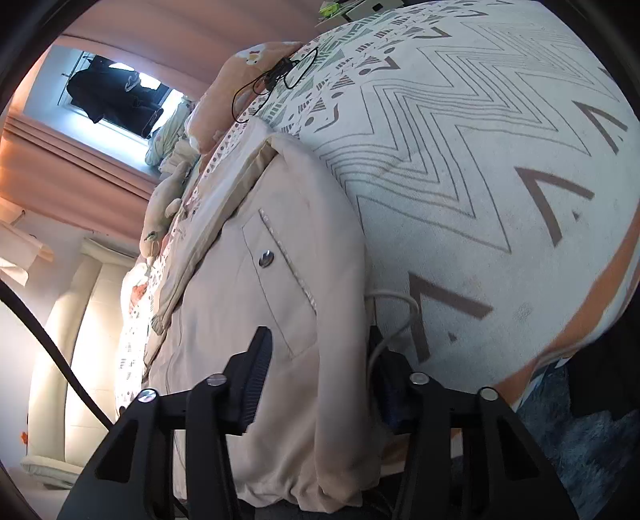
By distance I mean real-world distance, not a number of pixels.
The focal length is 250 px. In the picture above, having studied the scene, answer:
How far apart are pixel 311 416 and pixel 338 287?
0.077 metres

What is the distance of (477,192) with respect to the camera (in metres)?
0.112

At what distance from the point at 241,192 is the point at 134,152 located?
6.020 ft

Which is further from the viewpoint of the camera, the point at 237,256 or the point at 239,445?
the point at 237,256

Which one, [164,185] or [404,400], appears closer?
[404,400]

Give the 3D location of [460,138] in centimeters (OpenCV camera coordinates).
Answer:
(9.0, -8.1, 12.8)

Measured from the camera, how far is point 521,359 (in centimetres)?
7.4

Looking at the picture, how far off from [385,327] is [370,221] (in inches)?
2.56

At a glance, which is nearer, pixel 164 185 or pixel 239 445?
pixel 239 445

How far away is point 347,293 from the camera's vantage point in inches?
4.29

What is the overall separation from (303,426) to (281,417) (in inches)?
0.71

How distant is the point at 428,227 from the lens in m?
0.126

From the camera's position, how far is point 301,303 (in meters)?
0.165

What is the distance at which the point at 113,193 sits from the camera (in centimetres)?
127.1

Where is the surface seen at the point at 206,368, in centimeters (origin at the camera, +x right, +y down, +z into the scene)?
(-11.7, 10.7, 23.1)

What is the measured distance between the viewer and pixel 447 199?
0.405 feet

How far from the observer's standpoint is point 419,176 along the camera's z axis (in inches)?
5.55
